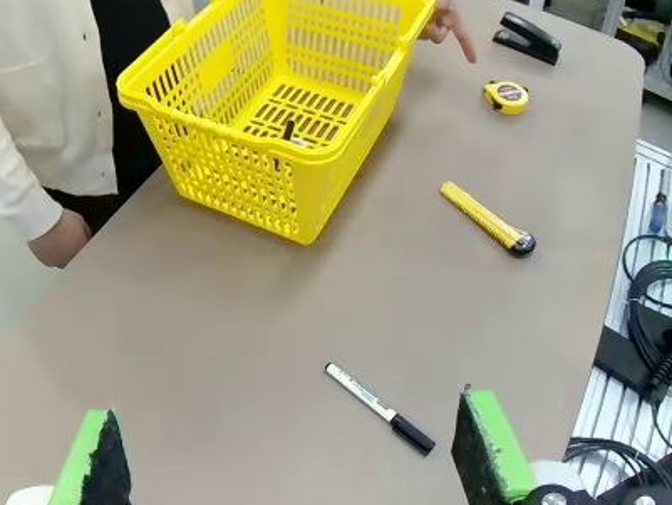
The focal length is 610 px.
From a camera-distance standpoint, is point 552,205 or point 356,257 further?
point 552,205

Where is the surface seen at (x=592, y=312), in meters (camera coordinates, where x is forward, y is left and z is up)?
(0.679, -0.306, -0.073)

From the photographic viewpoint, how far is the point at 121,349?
62.0cm

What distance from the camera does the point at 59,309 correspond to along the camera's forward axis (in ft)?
2.11

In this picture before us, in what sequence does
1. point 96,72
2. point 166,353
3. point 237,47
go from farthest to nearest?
point 237,47
point 96,72
point 166,353

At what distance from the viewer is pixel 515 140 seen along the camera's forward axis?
84.6 centimetres

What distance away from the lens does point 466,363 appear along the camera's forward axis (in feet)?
2.08

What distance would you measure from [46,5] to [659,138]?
240.3 centimetres

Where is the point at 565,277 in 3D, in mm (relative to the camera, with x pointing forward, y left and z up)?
(708, -281, -32)

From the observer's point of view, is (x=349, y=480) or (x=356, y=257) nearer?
(x=349, y=480)

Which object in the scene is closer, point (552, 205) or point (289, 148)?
point (289, 148)

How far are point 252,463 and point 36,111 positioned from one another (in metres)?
0.48

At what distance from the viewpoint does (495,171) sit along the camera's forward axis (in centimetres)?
80.4

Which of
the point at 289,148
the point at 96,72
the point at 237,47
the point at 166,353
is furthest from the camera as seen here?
the point at 237,47

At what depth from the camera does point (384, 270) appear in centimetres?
70.1

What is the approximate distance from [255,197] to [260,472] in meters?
0.29

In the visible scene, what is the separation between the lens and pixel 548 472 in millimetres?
110

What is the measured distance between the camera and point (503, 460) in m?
0.12

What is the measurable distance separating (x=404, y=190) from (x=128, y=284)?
0.36 m

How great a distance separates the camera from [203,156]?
0.64m

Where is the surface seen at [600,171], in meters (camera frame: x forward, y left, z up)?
(0.819, -0.386, 0.112)

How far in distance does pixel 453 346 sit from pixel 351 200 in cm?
22.9

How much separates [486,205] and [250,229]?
30.3cm
